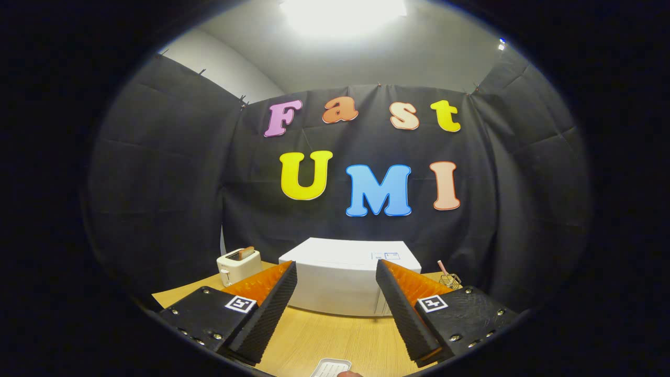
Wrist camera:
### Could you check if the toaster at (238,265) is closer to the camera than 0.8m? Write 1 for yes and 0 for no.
1

